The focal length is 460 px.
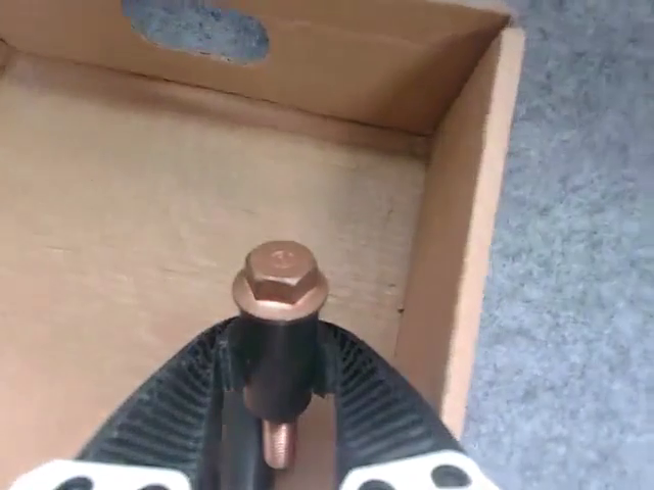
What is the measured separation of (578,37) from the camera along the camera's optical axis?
18.5cm

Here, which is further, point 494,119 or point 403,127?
point 403,127

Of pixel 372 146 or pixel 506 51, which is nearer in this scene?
pixel 506 51

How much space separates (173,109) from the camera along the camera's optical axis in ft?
0.617

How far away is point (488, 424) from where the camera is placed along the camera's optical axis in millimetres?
161

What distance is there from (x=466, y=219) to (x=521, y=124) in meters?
0.090

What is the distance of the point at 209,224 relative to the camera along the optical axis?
178 mm

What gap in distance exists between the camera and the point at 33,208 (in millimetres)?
184

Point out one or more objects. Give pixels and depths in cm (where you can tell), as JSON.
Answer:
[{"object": "copper bolt", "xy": [281, 283], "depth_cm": 9.7}, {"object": "black sleeve", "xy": [274, 352], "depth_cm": 10.5}, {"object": "cardboard box", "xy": [450, 235]}]

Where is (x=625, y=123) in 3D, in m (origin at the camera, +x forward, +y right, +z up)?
(0.177, 0.116, 0.043)

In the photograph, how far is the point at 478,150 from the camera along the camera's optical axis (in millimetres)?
114

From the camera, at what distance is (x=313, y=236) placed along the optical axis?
0.175 m

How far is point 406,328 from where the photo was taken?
154 mm

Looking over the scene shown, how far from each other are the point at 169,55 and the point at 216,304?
0.094 m

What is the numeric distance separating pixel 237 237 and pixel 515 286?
104 millimetres

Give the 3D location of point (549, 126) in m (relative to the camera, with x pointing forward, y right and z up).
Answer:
(0.179, 0.088, 0.042)

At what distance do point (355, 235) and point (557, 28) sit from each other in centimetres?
11.7
